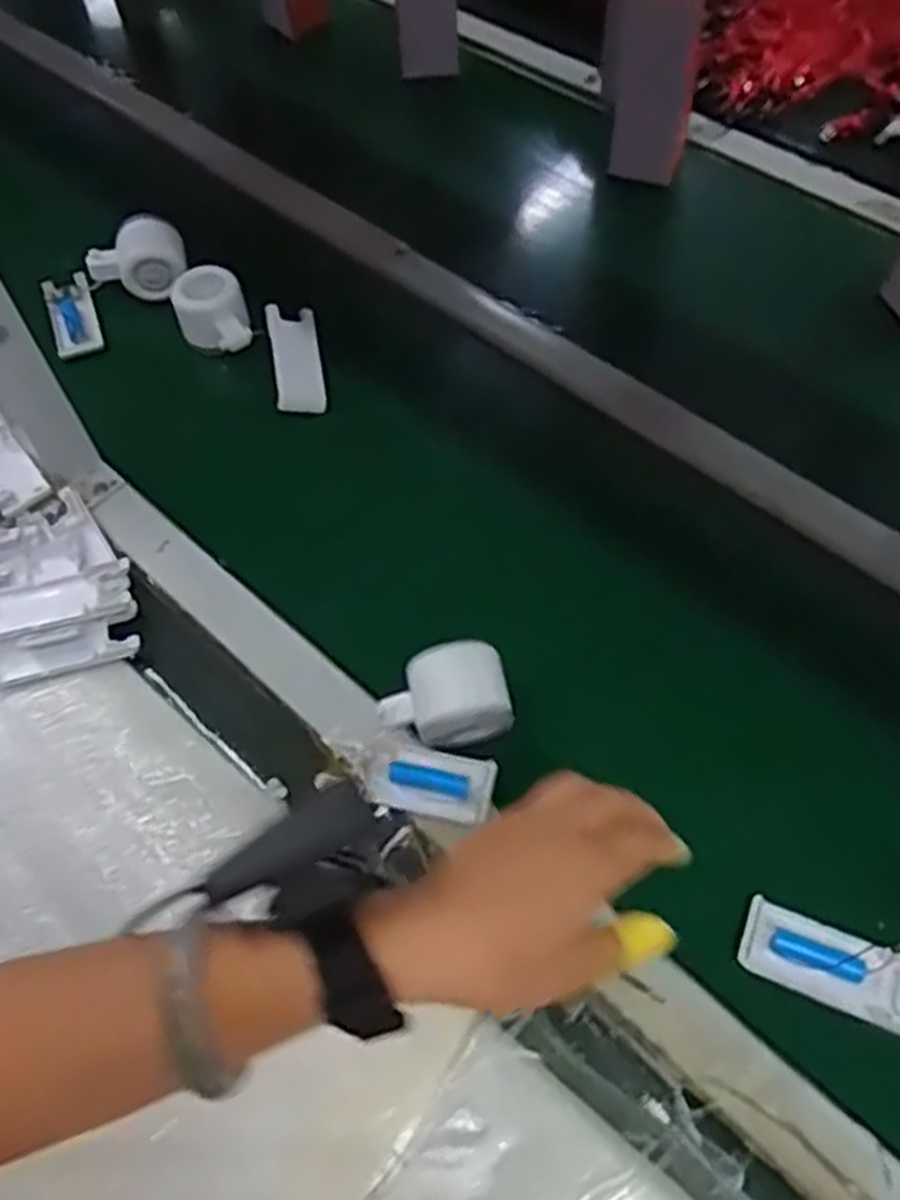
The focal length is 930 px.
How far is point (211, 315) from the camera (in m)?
0.763
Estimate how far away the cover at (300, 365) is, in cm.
76.9
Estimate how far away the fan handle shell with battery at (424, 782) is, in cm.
57.1
